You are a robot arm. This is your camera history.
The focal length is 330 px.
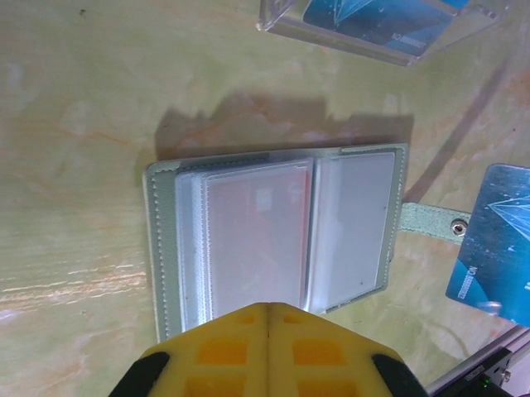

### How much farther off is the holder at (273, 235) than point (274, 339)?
roughly 85 mm

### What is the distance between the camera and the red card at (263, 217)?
roughly 148 mm

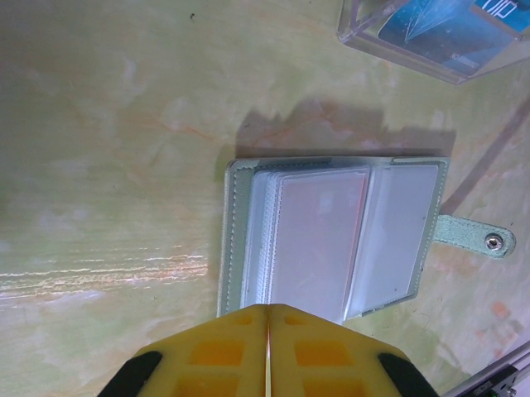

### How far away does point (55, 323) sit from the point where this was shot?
roughly 117 mm

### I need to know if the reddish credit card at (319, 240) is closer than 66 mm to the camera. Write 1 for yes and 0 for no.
0

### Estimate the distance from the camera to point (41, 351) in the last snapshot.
roughly 117 mm

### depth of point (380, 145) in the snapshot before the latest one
roughly 189 mm

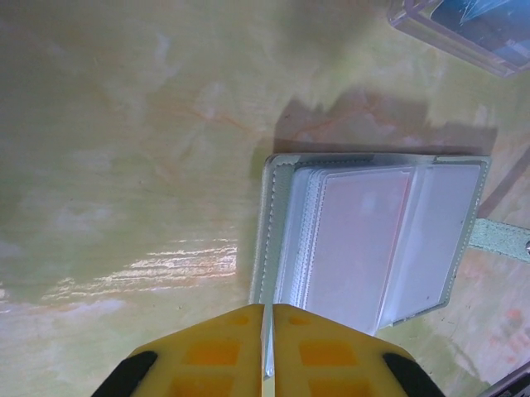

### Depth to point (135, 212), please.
roughly 101 mm

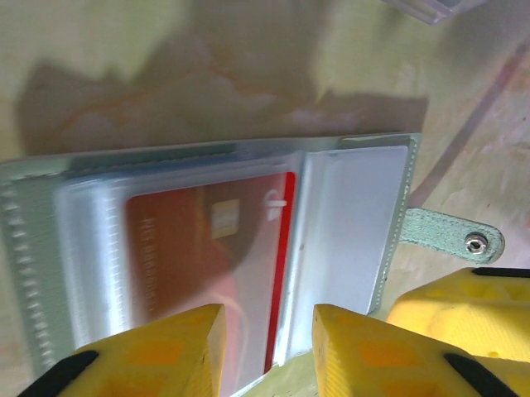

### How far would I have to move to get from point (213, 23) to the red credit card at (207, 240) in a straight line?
roughly 57 mm

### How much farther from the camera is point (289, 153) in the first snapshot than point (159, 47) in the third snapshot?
69 mm

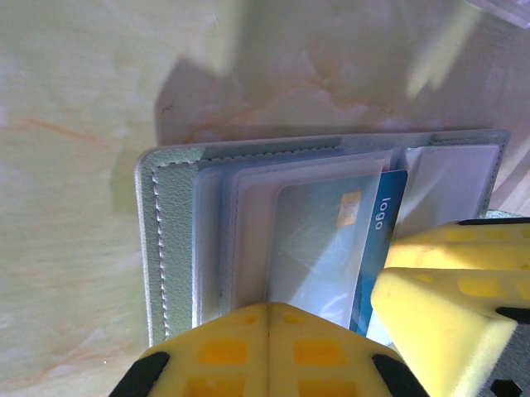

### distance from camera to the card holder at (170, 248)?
roughly 79 mm

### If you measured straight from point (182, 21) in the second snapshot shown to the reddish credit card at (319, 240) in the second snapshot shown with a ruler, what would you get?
roughly 108 mm

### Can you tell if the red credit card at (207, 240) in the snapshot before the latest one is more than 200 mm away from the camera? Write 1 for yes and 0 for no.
0

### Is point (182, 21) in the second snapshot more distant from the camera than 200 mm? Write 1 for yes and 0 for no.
0

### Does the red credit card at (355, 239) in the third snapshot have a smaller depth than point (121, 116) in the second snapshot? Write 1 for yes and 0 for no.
0

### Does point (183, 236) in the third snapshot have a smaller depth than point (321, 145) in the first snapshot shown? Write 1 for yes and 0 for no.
1

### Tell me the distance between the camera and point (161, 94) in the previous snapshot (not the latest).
roughly 81 mm

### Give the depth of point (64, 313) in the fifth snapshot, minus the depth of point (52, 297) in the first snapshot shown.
-46 mm

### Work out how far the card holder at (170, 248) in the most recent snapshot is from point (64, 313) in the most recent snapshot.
roughly 28 mm

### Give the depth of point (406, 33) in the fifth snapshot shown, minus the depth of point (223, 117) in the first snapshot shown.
-40 mm

